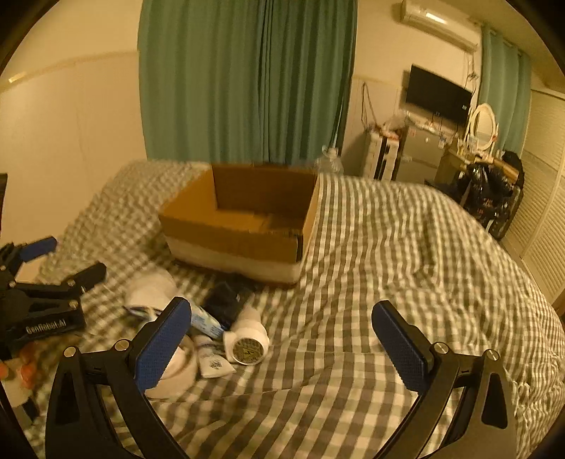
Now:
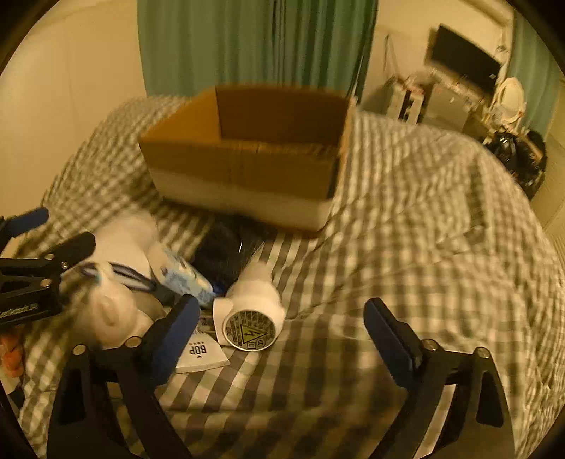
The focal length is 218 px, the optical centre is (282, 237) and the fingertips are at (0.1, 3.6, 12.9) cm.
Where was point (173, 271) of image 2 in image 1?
[196, 314]
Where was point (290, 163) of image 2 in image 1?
[269, 241]
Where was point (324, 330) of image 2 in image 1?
[295, 348]
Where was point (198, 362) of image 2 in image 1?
[216, 371]
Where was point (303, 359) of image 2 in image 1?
[281, 365]
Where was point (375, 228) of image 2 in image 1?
[337, 278]
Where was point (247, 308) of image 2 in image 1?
[245, 336]
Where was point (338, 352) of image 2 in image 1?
[302, 360]
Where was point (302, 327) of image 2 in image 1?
[281, 347]
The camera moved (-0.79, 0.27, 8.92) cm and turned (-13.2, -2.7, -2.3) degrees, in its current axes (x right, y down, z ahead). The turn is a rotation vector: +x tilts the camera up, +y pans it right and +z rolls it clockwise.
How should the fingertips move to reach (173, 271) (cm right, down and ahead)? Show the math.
In image 1: (196, 314)
Lens distortion: too large to triangulate
Estimated depth ≈ 14.5 cm
Right of the camera ≈ -8.0 cm
Down from the camera ≈ 2.5 cm
From the fingertips = (right, down, depth) − fingertips = (-8.0, 2.5, 14.5) − (0.1, 3.6, 12.9) = (-8.1, -1.1, 1.6) cm
Would closing now pinch that exact spot? no
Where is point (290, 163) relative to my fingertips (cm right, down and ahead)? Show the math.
In image 1: (269, 241)
Lens distortion: too large to triangulate
Estimated depth ≈ 16.3 cm
Right of the camera ≈ 0.7 cm
Down from the camera ≈ -5.7 cm
From the fingertips = (right, down, depth) − fingertips = (0.7, -5.7, 16.3) − (0.1, 3.6, 12.9) = (0.6, -9.3, 3.4) cm
Would closing now pinch that exact spot? no
